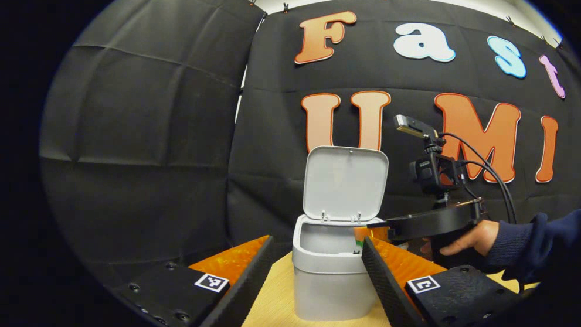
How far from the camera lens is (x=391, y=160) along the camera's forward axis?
58.2 cm

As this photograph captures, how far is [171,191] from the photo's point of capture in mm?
612

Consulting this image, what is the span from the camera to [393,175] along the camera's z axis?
0.586 m

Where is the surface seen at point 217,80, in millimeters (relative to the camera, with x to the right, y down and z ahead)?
(-340, -409, 721)

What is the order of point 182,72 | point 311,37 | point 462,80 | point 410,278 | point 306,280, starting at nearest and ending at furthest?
point 410,278 → point 306,280 → point 462,80 → point 182,72 → point 311,37

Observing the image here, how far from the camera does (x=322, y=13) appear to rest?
0.681 meters

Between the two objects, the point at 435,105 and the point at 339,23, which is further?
the point at 339,23

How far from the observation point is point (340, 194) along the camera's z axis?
1.612 ft

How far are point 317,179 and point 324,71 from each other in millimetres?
534

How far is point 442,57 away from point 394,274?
79.7cm

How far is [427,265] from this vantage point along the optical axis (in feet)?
0.247

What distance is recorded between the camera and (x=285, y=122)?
792 millimetres

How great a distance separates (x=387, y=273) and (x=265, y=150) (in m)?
0.763

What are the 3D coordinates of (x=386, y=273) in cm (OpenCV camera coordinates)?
(5.0, 7.3, 7.8)

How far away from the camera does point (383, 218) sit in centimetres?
62.3

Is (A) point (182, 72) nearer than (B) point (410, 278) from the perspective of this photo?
No

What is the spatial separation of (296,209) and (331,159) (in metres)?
0.415

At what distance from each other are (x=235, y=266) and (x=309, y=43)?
3.128 feet

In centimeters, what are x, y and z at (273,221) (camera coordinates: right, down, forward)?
(-8.6, 30.6, 84.2)

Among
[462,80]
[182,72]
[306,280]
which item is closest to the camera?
[306,280]

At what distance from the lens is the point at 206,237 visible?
74.0cm

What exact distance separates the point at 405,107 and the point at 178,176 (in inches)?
34.77
